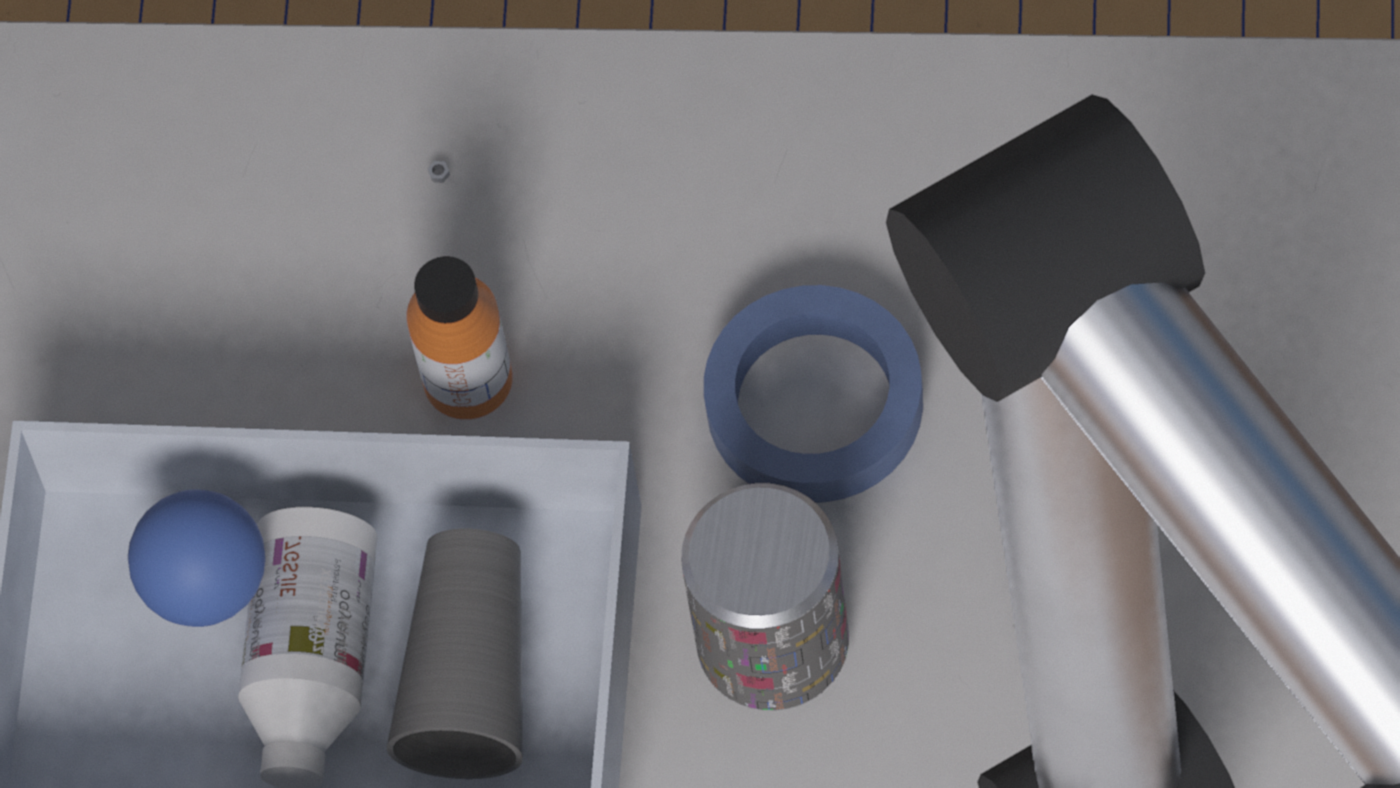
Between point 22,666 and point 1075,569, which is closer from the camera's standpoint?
point 1075,569

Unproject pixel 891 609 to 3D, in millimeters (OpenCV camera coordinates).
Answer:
(93, 104, 3056)

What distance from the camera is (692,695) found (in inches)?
119.84

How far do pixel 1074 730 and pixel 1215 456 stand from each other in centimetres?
35.0

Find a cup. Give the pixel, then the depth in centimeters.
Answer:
(463, 661), 299.0 centimeters

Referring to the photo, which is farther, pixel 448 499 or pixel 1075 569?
pixel 448 499

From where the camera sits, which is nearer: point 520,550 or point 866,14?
point 520,550

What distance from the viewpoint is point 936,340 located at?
3.12 meters

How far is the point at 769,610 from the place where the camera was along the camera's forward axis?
2940mm

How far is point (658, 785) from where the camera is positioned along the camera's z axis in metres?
3.02

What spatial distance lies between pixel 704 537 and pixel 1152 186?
25.23 inches

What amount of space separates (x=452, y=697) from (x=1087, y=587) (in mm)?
499

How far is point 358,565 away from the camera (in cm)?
303.2

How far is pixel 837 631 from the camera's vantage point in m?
3.00

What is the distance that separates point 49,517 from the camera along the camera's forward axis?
3.11m

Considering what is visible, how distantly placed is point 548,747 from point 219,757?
16.0 cm

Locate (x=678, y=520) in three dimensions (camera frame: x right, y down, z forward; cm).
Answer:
(-1.1, 6.2, 308.4)

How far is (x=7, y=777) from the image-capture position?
304.2 centimetres

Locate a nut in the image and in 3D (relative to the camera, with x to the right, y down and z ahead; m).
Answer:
(438,166), at (-0.132, -0.115, 3.174)
